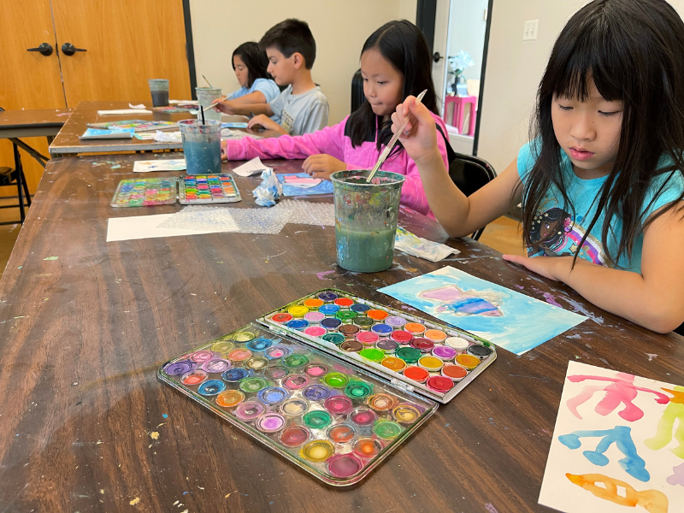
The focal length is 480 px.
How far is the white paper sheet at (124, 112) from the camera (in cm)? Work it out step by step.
Edge pixels: (97, 112), (152, 111)
Physical size ≈ 28.0 cm
Size in the image = sqrt((152 - 97)^2 + (112 - 111)^2) = 55 px
Distance = focal length * physical size / size in the image = 480 * 28.0 / 55 = 244.4 cm
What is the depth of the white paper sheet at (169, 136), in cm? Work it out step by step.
Edge pixels: (153, 136), (181, 137)
Physical size ≈ 10.3 cm
Size in the image = sqrt((181 - 153)^2 + (137 - 136)^2) = 28 px
Distance = focal length * physical size / size in the image = 480 * 10.3 / 28 = 176.6 cm
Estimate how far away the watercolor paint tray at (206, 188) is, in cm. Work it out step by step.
Edge pixels: (178, 190), (237, 187)
Physical size ≈ 14.4 cm
Size in the image = sqrt((237 - 178)^2 + (190 - 187)^2) = 59 px
Distance = focal length * physical size / size in the image = 480 * 14.4 / 59 = 117.2 cm
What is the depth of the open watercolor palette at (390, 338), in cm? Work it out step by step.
Edge pixels: (287, 304), (476, 376)
Physical size ≈ 22.9 cm
Size in the image = sqrt((476 - 287)^2 + (376 - 304)^2) = 202 px
Distance = focal length * physical size / size in the image = 480 * 22.9 / 202 = 54.4 cm
